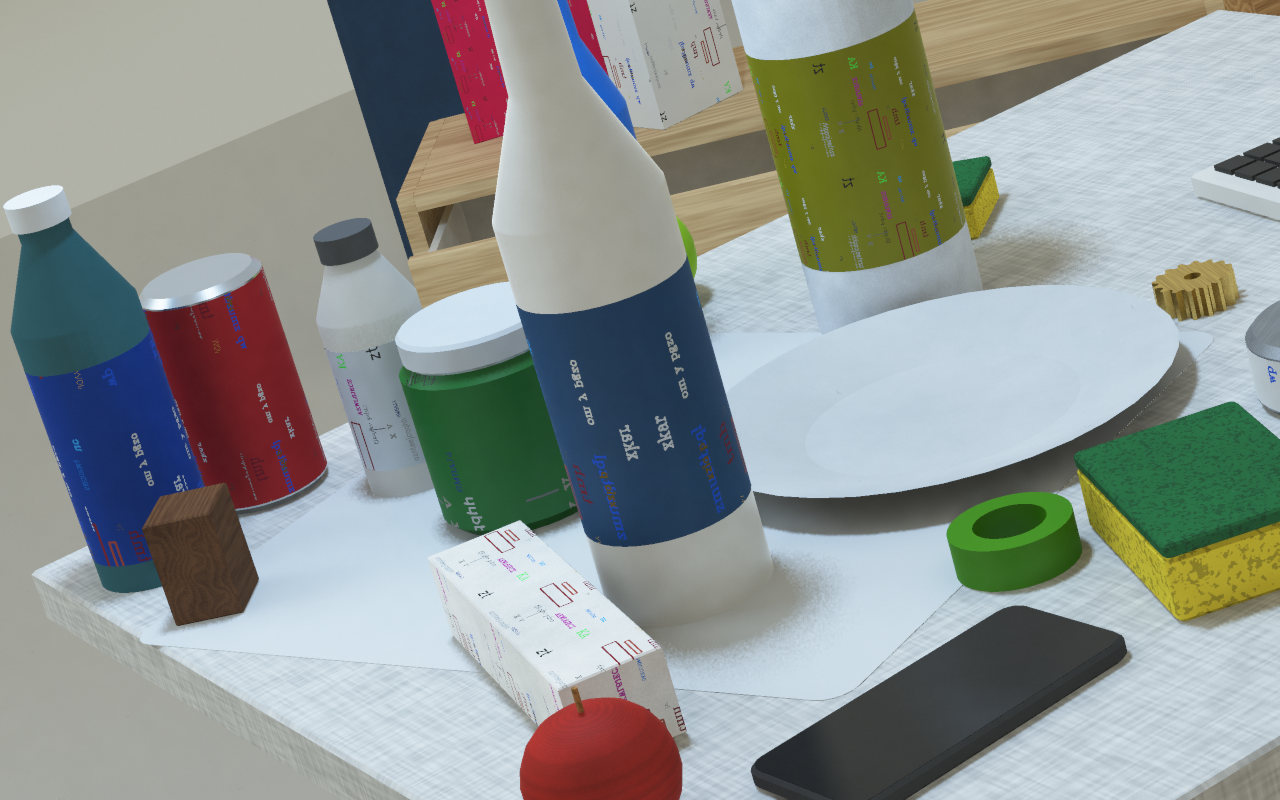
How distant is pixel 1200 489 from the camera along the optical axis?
128.9 cm

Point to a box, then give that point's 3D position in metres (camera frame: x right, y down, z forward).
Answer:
(548,628), at (-0.038, 0.094, 1.320)

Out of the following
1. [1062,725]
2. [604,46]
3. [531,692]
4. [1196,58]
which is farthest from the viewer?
[604,46]

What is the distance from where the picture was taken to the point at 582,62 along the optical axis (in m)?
1.639

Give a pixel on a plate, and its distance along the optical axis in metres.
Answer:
[947,389], 1.541 metres

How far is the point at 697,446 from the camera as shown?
53.66 inches

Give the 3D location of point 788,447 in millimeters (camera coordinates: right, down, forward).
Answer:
(70, 23, 1520)

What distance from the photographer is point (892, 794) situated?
1186 millimetres

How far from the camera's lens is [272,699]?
4.689 ft

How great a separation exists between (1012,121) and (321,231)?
0.504 meters

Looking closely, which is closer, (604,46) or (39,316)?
(39,316)

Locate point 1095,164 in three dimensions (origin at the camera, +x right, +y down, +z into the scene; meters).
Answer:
(0.256, -0.133, 1.803)

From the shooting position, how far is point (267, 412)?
1633mm

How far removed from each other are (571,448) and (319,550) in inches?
9.79

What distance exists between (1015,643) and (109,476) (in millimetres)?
511

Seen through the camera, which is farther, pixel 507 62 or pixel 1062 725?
pixel 507 62

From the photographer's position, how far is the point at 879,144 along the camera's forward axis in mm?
1597

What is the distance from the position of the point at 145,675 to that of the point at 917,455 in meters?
0.393

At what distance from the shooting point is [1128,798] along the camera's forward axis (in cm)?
115.0
